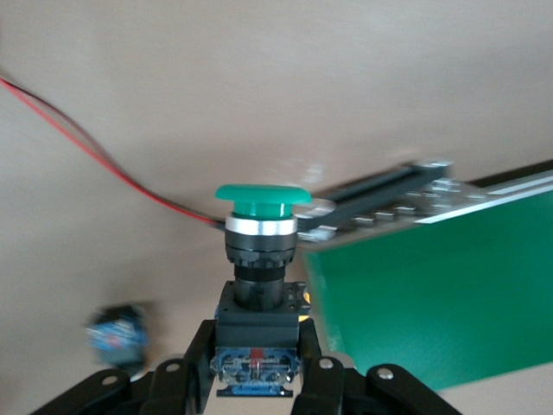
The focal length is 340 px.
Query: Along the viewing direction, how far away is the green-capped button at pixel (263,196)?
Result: 121 mm.
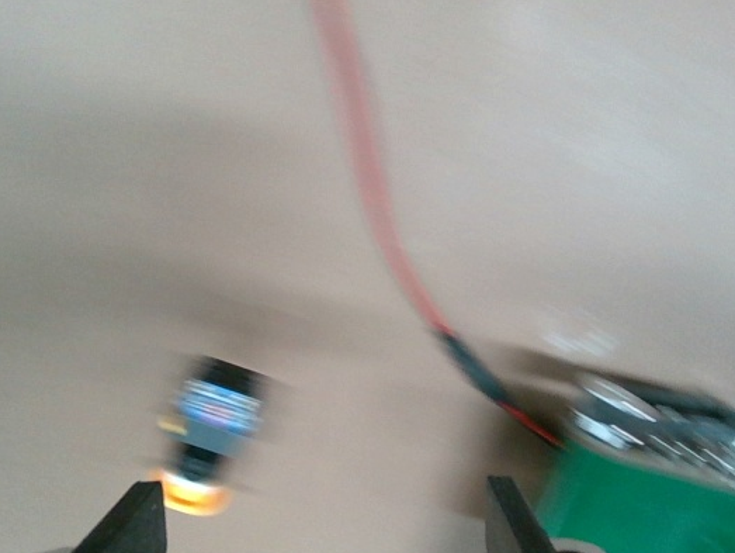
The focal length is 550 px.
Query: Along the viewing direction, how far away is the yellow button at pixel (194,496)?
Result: 294 mm.
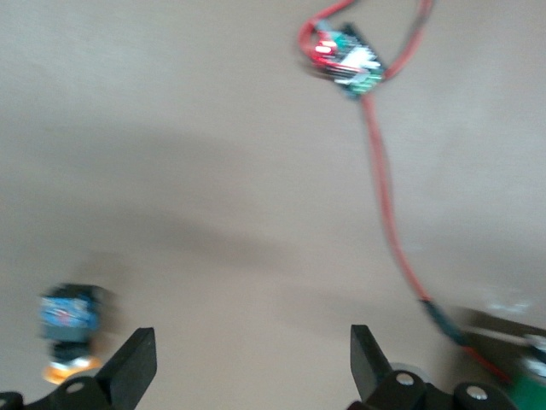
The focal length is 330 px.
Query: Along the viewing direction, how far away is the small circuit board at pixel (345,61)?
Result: 249 mm.
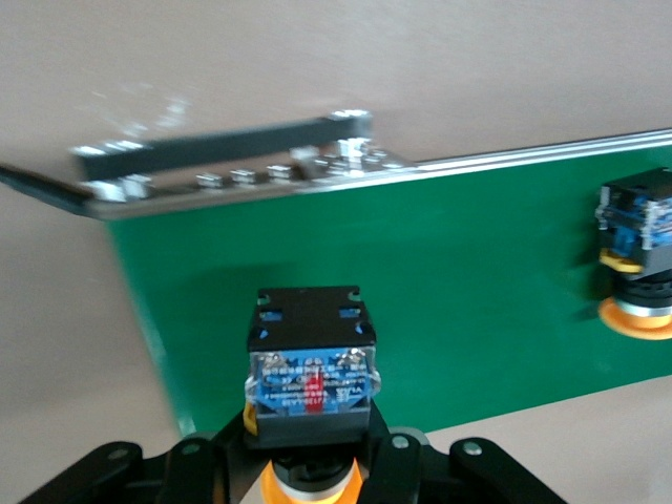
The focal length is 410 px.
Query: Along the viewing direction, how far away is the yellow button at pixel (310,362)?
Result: 113 mm.
